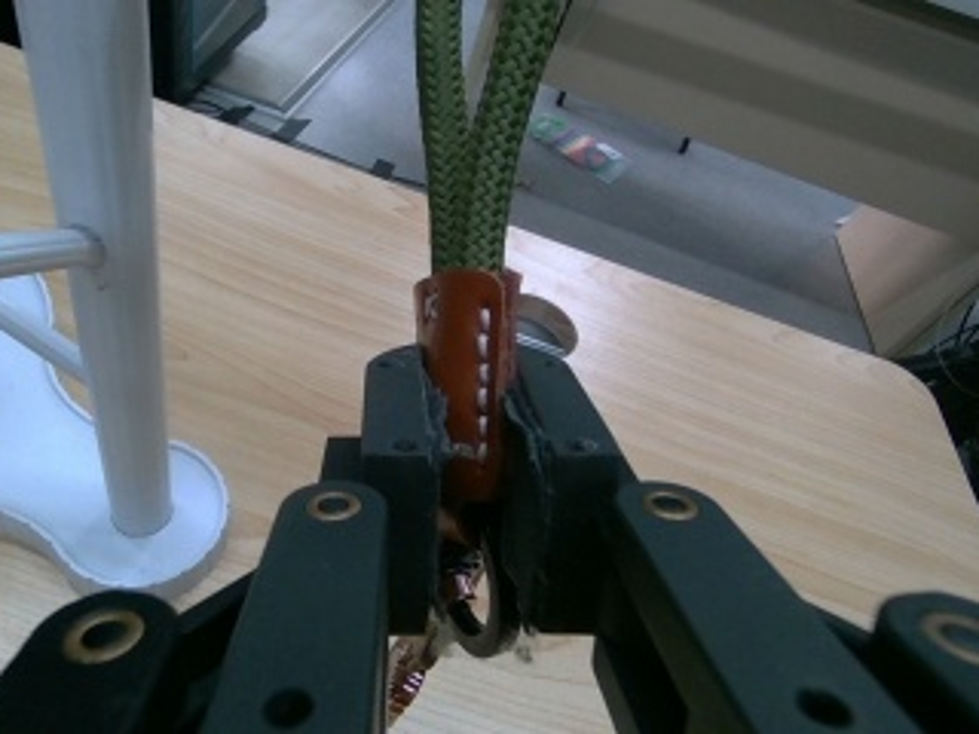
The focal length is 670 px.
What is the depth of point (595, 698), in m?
0.23
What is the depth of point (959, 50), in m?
1.10
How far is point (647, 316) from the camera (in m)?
0.39
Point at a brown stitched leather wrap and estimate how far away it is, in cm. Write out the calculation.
Position in the image: (466, 298)
Edges: (468, 270), (468, 503)
Size in the image = 503 - 270 = 233 px
Physical size ~ 3.1 cm
Depth = focal length * physical size / size in the image = 670 * 3.1 / 233 = 8.9 cm
